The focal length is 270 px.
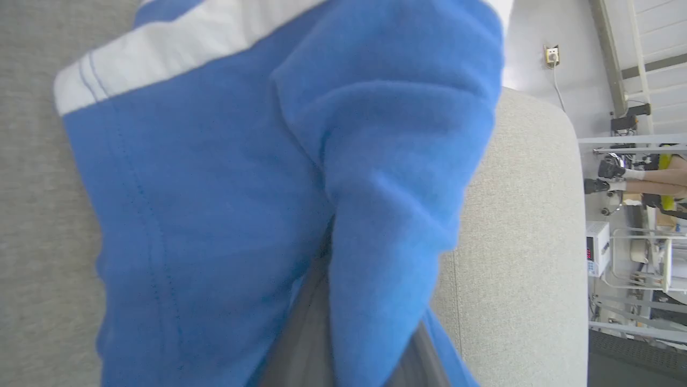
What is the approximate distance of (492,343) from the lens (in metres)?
0.345

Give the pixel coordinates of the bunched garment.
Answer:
(204,177)

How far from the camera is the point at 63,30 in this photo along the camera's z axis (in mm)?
99

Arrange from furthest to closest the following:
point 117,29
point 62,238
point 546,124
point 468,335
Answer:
point 546,124 → point 468,335 → point 117,29 → point 62,238

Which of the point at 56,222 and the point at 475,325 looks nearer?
the point at 56,222

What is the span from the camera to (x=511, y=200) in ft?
1.248

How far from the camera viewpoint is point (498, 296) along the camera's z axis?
0.359 metres

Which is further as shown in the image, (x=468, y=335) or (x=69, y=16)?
(x=468, y=335)

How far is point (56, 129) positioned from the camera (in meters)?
0.098

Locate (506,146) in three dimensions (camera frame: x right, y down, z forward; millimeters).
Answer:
(233, -64, 376)

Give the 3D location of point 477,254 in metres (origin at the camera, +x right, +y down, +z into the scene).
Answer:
(0.177, 0.083, 0.347)

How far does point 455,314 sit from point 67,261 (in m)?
0.359

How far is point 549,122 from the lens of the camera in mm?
403

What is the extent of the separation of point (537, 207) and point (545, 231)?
4.1 centimetres

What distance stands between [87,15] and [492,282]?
44.4 centimetres

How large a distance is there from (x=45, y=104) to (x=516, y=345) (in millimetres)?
507

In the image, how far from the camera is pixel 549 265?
40.9 centimetres

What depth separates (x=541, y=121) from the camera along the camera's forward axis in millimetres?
394
